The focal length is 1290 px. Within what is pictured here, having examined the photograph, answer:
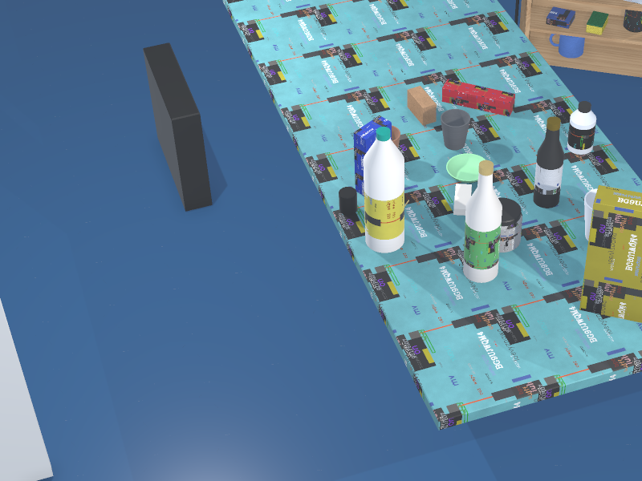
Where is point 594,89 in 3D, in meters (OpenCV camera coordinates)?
(0.977, -0.541, 4.628)

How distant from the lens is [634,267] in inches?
102.63

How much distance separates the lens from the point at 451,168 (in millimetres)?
3079

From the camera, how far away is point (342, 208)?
9.779ft

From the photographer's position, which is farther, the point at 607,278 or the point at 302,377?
the point at 302,377

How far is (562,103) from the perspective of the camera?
128.46 inches

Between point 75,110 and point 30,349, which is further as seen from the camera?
point 75,110

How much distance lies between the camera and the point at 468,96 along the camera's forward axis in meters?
3.245

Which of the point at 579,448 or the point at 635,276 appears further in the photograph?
the point at 579,448

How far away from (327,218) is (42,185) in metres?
0.986

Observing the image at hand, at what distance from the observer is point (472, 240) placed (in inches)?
107.72

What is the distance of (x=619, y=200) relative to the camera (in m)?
2.531

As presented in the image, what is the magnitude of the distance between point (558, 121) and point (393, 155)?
1.283ft

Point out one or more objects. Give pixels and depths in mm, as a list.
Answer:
- bowl [465,167]: 3090 mm
- cup [455,128]: 3088 mm

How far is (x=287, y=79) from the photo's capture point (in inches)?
133.50

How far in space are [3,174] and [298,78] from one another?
146.7cm

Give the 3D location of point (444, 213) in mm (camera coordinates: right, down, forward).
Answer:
(285, -62, 2980)

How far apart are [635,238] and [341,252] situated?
63.43 inches
